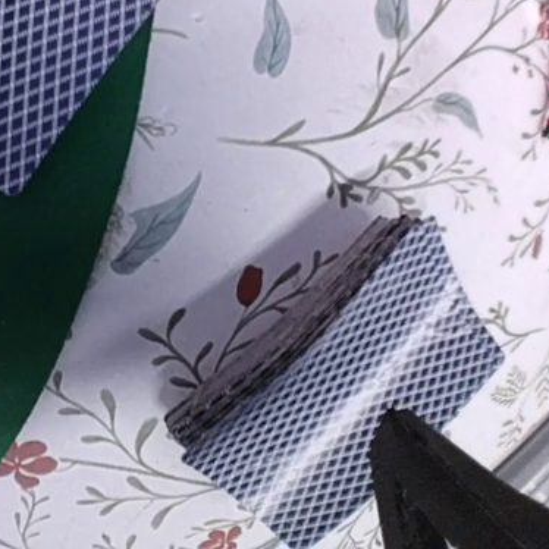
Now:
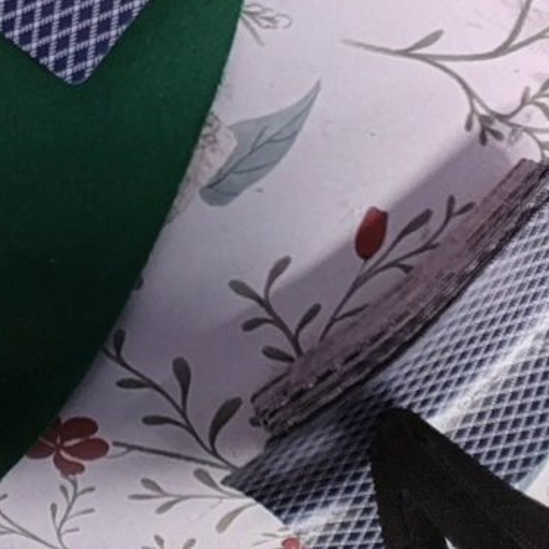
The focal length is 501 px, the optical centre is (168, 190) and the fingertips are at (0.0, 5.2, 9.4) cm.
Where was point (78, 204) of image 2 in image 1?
[19, 281]
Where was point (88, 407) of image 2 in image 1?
[38, 432]
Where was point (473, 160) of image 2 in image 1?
[335, 221]
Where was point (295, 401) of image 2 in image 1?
[197, 419]
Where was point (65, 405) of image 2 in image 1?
[20, 432]
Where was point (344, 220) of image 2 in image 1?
[226, 278]
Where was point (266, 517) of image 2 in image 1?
[193, 512]
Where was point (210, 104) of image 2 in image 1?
[114, 200]
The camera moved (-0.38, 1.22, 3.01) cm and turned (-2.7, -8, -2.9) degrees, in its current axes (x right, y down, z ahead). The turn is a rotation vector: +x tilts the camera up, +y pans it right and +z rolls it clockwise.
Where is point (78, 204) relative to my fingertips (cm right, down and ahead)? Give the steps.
Match in image 1: (19, 281)
Lens distortion: too large to triangulate
Estimated depth ≈ 9.1 cm
Right of the camera = (x - centre x) × depth / focal length = (78 - 168) × 9.1 / 501 = -1.6 cm
Down from the camera = (y - centre y) × depth / focal length = (204 - 190) × 9.1 / 501 = 0.3 cm
Offset = (right, down, depth) - fingertips = (-1.6, 0.3, 9.1) - (0.0, 5.2, 9.4) = (-1.6, -4.9, -0.3) cm
Between the fingers? no
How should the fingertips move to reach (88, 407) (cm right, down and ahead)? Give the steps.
Match in image 1: (38, 432)
Lens distortion: too large to triangulate
Estimated depth ≈ 10.0 cm
Right of the camera ≈ -1.7 cm
Down from the camera ≈ 4.7 cm
Offset = (right, down, depth) - fingertips = (-1.7, 4.7, 10.0) - (0.0, 5.2, 9.4) = (-1.7, -0.5, 0.6) cm
Between the fingers? maybe
